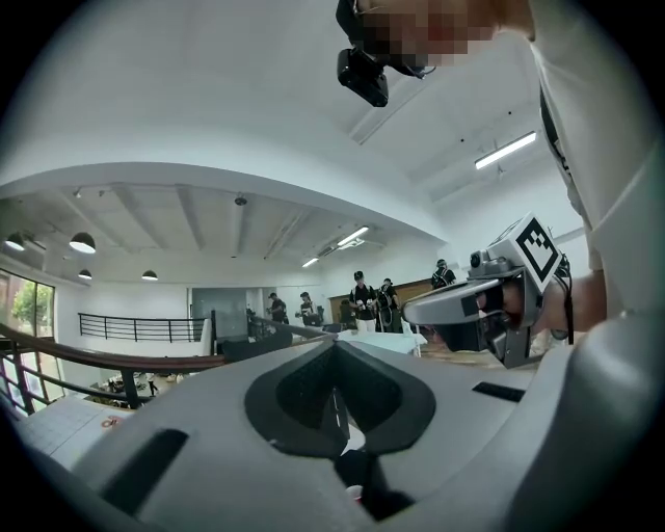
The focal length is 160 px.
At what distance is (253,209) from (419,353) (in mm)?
4269

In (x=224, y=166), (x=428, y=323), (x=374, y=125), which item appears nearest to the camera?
(x=428, y=323)

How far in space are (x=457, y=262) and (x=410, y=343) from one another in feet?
10.05

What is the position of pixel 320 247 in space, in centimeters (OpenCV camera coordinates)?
(-45.7, -62.1, 602.3)

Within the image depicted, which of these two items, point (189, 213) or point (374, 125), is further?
point (189, 213)

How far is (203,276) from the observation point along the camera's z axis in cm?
500.2

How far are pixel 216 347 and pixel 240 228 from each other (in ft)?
14.40

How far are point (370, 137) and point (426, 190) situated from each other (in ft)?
6.92

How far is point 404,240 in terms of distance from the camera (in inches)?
181.93

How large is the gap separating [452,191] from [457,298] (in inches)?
180.21

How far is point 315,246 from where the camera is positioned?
245.32 inches

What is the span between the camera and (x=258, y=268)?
6295mm

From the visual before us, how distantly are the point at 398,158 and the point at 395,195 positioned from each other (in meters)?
0.97

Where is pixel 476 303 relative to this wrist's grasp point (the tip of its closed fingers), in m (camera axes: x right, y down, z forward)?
(0.127, -0.016, 0.006)

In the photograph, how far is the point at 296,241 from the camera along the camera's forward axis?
18.128 feet

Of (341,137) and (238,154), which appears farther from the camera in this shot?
(341,137)

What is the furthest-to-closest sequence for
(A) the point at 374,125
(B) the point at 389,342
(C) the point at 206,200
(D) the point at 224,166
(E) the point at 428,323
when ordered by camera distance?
(C) the point at 206,200, (A) the point at 374,125, (B) the point at 389,342, (D) the point at 224,166, (E) the point at 428,323

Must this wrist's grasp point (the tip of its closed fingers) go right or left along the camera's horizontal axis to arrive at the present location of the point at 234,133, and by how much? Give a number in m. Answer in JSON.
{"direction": "left", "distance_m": 0.840}

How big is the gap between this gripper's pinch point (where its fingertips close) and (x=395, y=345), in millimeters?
1619

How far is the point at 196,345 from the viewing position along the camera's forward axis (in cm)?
430.1

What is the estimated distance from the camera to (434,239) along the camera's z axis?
3.05 metres

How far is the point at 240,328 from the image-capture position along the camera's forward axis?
5.75m

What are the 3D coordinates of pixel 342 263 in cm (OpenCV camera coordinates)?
(42.5, -2.2, 673.4)

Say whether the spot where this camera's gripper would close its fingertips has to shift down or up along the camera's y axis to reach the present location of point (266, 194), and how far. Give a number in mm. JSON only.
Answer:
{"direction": "up", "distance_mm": 640}

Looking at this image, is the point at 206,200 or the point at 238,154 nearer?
the point at 238,154

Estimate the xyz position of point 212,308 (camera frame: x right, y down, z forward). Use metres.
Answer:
(-4.761, 1.759, 5.275)

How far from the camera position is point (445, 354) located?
2.22m
